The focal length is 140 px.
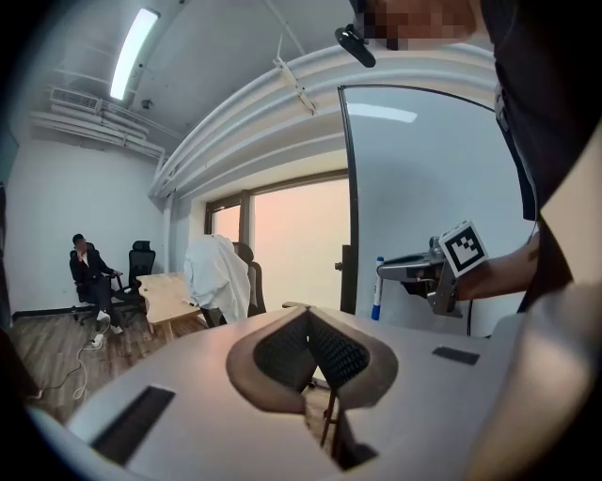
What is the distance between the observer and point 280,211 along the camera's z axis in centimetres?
142.2

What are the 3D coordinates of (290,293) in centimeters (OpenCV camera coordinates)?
(-12.7, 53.8, 135.8)

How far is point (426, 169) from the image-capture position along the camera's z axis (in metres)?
0.29

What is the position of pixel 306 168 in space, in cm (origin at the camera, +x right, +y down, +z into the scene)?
(2.7, -60.0, 112.0)

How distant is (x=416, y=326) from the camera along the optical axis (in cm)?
28.6

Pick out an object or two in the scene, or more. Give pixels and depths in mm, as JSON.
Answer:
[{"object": "marker", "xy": [378, 288], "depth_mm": 277}]

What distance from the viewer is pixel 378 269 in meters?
0.27

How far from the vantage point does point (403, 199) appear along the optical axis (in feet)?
1.02

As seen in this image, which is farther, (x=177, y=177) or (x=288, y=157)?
(x=177, y=177)

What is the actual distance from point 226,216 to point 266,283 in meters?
1.03

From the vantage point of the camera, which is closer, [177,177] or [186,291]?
[186,291]

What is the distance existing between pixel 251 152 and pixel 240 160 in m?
0.16

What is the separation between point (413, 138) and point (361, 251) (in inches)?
14.56

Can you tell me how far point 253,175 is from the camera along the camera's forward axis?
1184 millimetres

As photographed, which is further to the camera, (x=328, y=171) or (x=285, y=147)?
(x=328, y=171)

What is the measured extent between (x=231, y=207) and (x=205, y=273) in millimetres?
1281

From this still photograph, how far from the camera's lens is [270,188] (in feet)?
4.67

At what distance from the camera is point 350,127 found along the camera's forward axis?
349 millimetres
